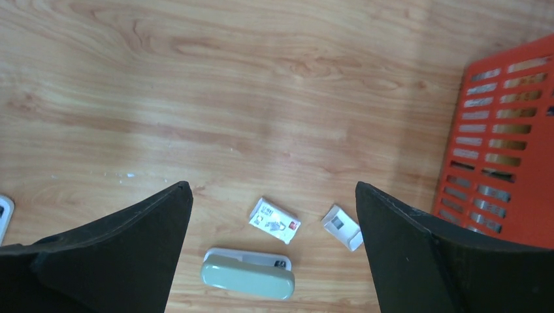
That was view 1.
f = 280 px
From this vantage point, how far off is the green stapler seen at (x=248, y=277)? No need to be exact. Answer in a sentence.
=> In this image, the depth of the green stapler seen at (x=248, y=277) is roughly 30 centimetres.
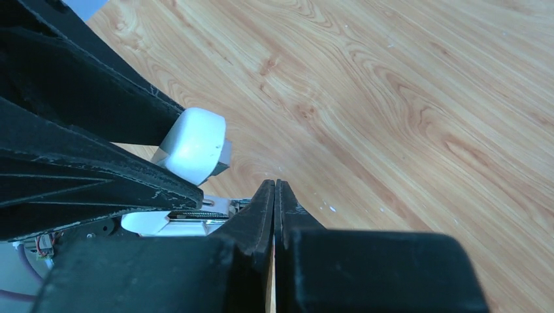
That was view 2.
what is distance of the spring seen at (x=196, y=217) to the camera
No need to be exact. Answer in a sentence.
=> The spring seen at (x=196, y=217) sits 16 centimetres from the camera.
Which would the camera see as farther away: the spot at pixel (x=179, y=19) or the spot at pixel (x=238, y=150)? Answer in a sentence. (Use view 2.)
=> Of the spot at pixel (x=179, y=19) and the spot at pixel (x=238, y=150), the camera is farther from the spot at pixel (x=179, y=19).
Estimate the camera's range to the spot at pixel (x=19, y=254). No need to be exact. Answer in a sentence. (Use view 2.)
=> Looking through the camera, the spot at pixel (x=19, y=254) is about 39 centimetres away.
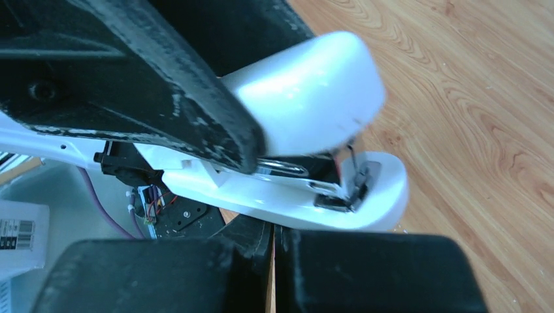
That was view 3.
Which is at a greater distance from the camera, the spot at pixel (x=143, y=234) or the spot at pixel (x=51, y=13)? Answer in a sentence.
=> Out of the spot at pixel (x=143, y=234) and the spot at pixel (x=51, y=13), the one further from the camera is the spot at pixel (x=143, y=234).
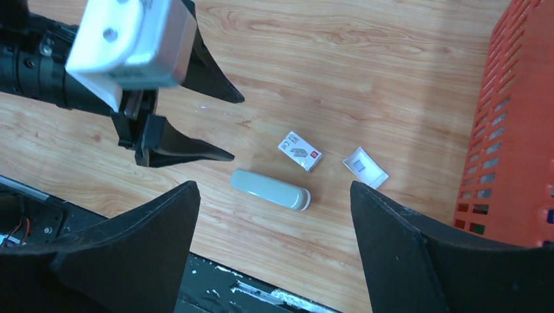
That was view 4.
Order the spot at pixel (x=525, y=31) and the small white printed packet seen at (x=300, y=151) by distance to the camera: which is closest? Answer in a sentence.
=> When the spot at pixel (x=525, y=31) and the small white printed packet seen at (x=300, y=151) are compared by distance to the camera, the closer is the spot at pixel (x=525, y=31).
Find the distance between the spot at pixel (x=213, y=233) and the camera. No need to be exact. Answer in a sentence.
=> The photo places the spot at pixel (x=213, y=233) at a depth of 40 centimetres.
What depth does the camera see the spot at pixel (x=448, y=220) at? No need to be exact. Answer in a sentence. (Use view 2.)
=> The distance from the camera to the spot at pixel (x=448, y=220) is 30 centimetres.
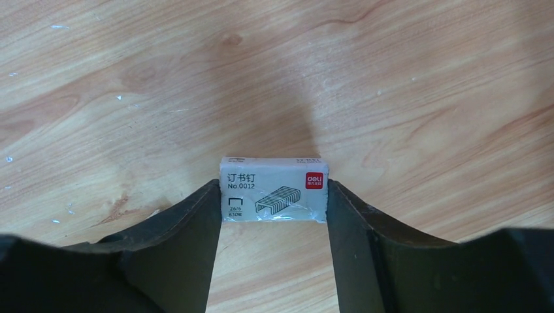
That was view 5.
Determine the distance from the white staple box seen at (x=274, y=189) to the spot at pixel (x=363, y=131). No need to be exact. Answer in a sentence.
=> The white staple box seen at (x=274, y=189) and the spot at pixel (x=363, y=131) are 6 centimetres apart.
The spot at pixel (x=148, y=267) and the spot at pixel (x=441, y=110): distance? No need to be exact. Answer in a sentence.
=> The spot at pixel (x=441, y=110) lies at a distance from the spot at pixel (x=148, y=267) of about 16 centimetres.
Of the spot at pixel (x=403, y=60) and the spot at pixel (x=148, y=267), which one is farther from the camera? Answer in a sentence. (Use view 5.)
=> As for the spot at pixel (x=148, y=267) and the spot at pixel (x=403, y=60), the farther away is the spot at pixel (x=403, y=60).
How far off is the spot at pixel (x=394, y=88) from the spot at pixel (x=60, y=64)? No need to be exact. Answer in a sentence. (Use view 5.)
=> The direct distance between the spot at pixel (x=60, y=64) and the spot at pixel (x=394, y=88) works out to 17 centimetres.
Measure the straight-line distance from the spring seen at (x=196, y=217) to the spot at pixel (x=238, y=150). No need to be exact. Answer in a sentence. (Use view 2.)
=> The distance from the spring seen at (x=196, y=217) to the spot at pixel (x=238, y=150) is 21 centimetres.
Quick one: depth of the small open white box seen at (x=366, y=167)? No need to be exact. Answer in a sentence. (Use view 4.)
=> The small open white box seen at (x=366, y=167) has a depth from the camera of 37 centimetres.
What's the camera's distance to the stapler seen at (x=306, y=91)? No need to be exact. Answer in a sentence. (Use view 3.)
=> The camera sees the stapler seen at (x=306, y=91) at a depth of 5 centimetres.
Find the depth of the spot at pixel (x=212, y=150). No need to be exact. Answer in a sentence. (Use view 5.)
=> The camera sees the spot at pixel (x=212, y=150) at a depth of 15 centimetres.
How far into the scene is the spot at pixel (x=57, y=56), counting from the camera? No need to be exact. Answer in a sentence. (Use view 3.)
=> As far as I can tell, the spot at pixel (x=57, y=56) is 7 centimetres from the camera.
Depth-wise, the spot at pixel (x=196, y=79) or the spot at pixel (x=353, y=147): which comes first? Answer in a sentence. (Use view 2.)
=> Between the spot at pixel (x=353, y=147) and the spot at pixel (x=196, y=79), the nearer to the camera turns out to be the spot at pixel (x=353, y=147).
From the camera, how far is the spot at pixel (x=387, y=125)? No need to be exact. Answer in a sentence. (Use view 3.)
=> The estimated depth of the spot at pixel (x=387, y=125) from the camera is 39 centimetres.
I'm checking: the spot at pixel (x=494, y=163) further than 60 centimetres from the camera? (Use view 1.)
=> No.
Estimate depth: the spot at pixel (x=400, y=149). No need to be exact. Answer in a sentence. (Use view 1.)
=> The z-distance from the camera to the spot at pixel (x=400, y=149) is 34 centimetres.
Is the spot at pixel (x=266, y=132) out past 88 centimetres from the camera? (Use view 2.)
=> No.
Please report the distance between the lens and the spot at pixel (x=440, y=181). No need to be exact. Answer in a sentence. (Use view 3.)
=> Along the camera's viewing axis, the spot at pixel (x=440, y=181) is 35 centimetres out.
